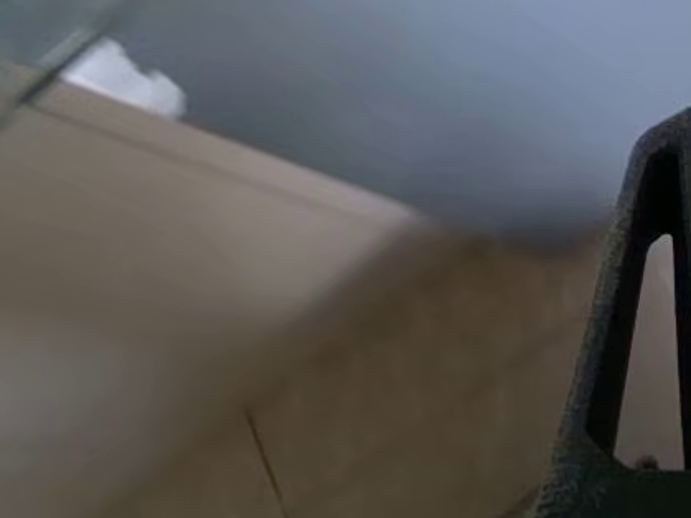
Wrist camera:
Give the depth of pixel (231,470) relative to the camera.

The camera is 148.1 centimeters from pixel (231,470).

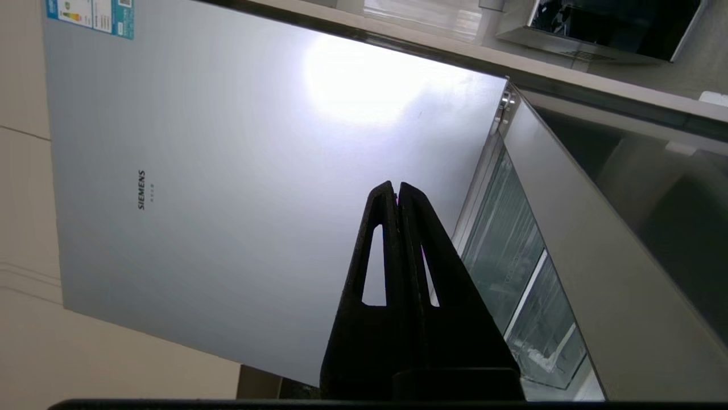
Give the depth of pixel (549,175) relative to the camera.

The camera is 29.8 centimeters from pixel (549,175).

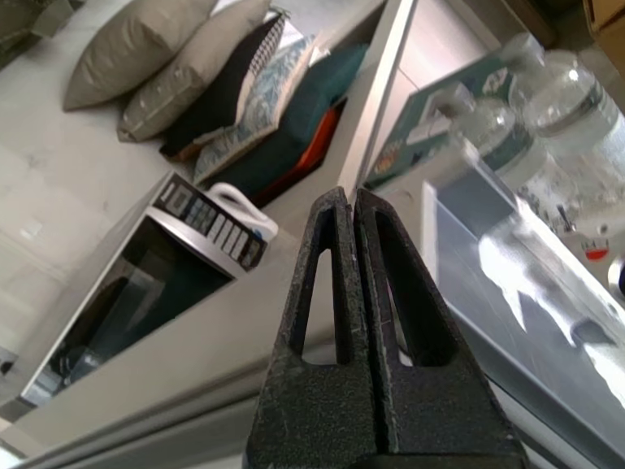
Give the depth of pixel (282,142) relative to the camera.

The camera is 139.9 centimeters from pixel (282,142).

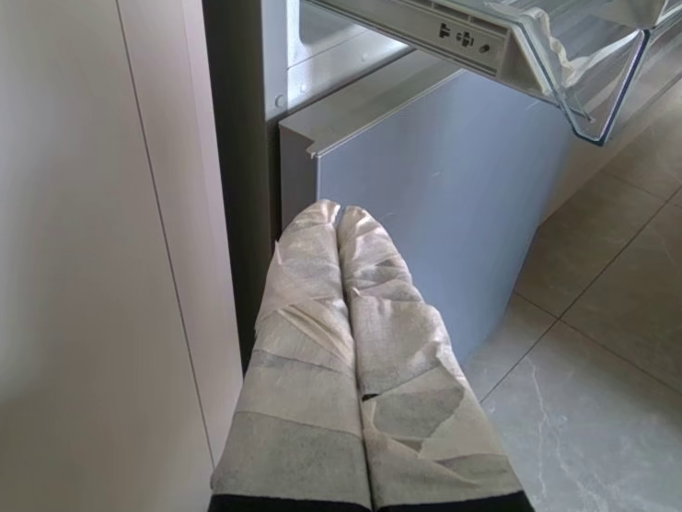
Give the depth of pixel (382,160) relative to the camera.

The camera is 56.6 centimeters from pixel (382,160).

